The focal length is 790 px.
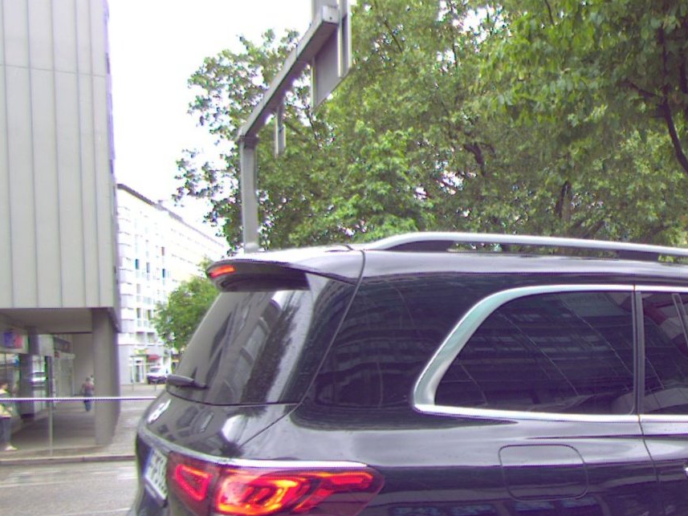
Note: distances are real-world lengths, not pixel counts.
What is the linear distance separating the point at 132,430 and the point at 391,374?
93 centimetres

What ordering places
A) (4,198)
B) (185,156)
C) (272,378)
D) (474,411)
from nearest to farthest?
1. (272,378)
2. (474,411)
3. (4,198)
4. (185,156)

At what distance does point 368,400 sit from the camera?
2.08m

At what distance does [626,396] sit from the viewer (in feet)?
7.52

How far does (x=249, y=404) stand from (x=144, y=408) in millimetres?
635

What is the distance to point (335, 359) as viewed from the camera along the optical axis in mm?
2071

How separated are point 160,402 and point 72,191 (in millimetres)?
21498

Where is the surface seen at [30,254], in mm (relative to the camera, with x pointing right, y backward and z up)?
(-7786, -22630, -34)

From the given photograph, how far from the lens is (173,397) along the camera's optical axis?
2.42 meters

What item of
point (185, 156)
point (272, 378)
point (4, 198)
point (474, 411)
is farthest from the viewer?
point (185, 156)

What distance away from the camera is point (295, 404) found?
206 cm

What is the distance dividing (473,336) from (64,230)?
71.4ft

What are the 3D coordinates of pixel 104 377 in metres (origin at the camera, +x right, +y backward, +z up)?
(-6.37, -23.38, -3.22)

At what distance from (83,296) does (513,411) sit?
71.5 feet

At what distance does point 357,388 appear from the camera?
2.13 m

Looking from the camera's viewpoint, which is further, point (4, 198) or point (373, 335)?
point (4, 198)

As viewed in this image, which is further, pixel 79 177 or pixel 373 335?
pixel 79 177

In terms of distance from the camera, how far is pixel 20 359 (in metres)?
39.8

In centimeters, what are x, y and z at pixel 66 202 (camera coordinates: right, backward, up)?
(-700, -2292, 128)

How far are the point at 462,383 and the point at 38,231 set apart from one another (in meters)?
22.0

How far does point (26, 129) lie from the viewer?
22.9 m

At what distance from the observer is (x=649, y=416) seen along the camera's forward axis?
228cm
